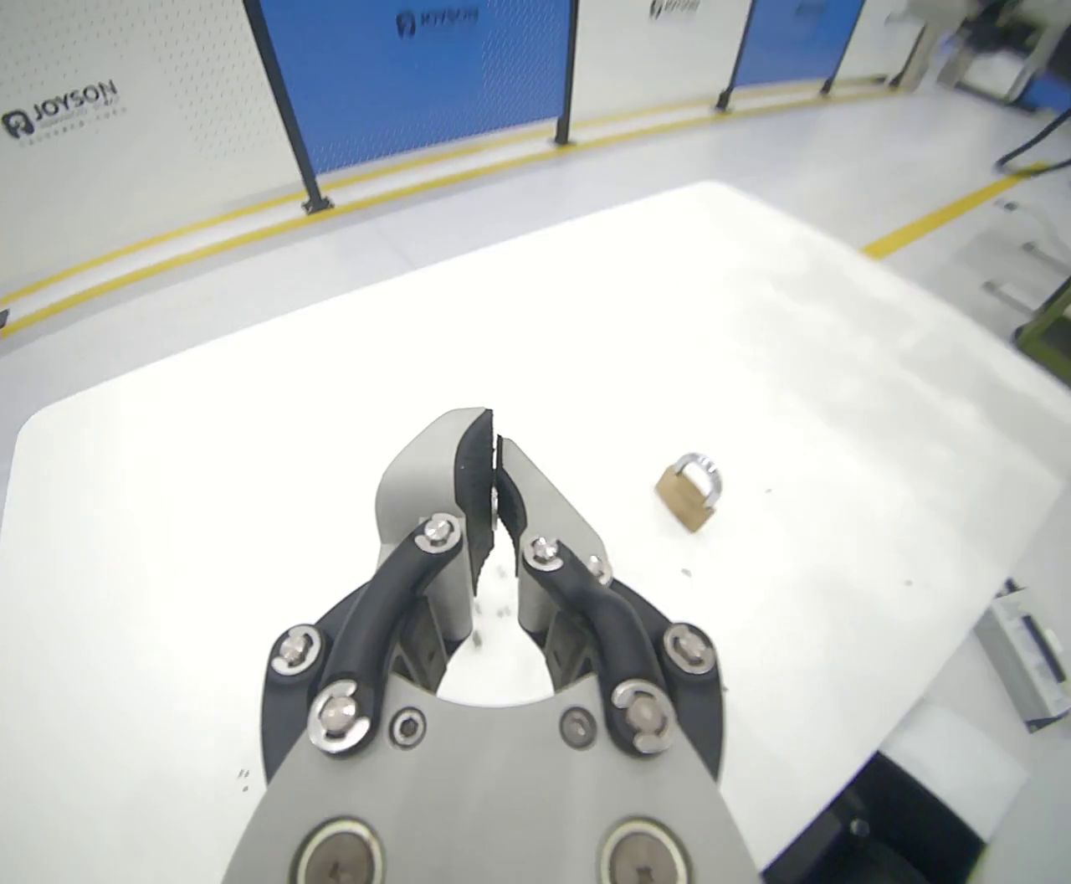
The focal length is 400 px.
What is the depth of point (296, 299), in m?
1.460
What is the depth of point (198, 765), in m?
0.212
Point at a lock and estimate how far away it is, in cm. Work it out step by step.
Position in the image: (689, 495)
Edges: (673, 463), (712, 514)
Size in pixels = √((712 − 673)² + (514 − 463)²) = 64 px
True size ≈ 4.3 cm
Depth = focal length × true size ÷ size in pixels = 400 × 4.3 ÷ 64 = 26.9 cm
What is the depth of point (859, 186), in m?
2.075
